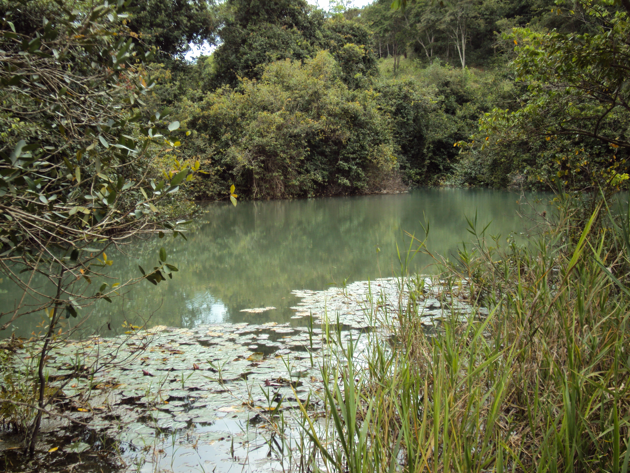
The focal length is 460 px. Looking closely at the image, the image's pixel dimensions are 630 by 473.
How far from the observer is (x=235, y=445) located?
2.22 m

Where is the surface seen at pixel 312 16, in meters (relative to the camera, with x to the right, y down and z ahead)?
(-0.11, -9.66, 20.16)

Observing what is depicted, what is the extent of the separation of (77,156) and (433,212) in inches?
439

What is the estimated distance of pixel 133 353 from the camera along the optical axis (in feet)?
10.7

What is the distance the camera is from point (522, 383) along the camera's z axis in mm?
1962

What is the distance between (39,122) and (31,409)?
5.54 ft

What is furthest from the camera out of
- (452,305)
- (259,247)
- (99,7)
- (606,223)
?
(259,247)

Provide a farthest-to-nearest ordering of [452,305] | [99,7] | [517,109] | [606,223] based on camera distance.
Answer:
1. [517,109]
2. [606,223]
3. [452,305]
4. [99,7]

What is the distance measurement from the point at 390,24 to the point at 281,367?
39.0 metres

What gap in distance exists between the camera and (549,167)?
11.5 m

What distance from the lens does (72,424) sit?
2420 millimetres

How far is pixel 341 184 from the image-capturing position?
1917 cm

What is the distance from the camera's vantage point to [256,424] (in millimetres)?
2408

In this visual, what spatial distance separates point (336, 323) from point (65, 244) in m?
1.52

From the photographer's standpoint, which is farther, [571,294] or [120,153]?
[571,294]

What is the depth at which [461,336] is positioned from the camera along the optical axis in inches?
91.2

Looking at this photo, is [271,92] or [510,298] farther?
[271,92]

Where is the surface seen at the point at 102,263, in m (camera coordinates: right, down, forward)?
(-1.13, 0.14, 2.44)

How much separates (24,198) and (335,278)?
4.33 metres

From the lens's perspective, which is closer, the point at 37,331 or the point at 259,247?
the point at 37,331

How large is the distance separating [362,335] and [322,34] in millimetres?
19156

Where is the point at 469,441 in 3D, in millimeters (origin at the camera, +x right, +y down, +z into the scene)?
(549, 725, 1624)

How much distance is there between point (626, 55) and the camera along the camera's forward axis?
3656 mm
